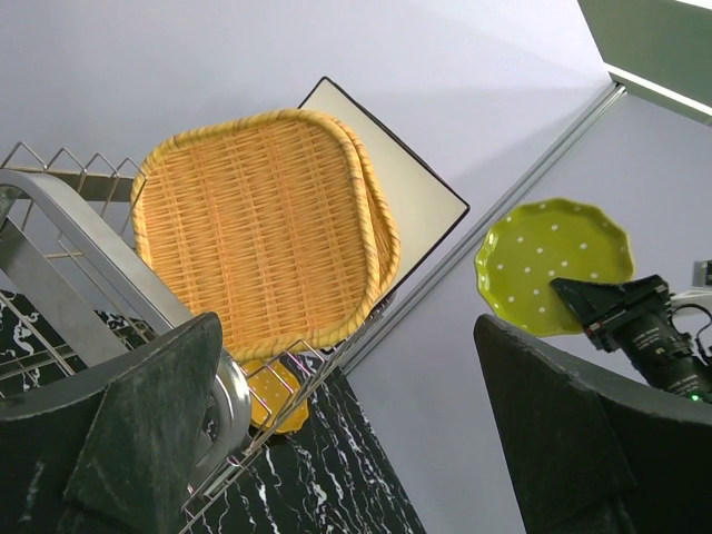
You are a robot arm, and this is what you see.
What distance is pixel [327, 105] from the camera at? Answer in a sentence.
I'd estimate 46.9 centimeters.
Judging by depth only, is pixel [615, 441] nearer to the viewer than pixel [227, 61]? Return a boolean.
True
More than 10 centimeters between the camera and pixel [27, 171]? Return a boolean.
True
